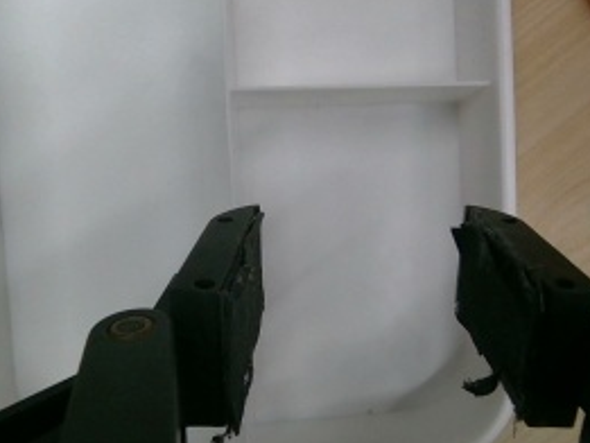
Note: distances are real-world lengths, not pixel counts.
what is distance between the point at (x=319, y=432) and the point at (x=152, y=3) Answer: roughly 5.7 in
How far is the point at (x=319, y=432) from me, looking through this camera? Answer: I'd say 6.1 in.
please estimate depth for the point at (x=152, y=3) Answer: Looks like 6.1 in.
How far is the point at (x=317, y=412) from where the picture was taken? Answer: Around 6.4 in.
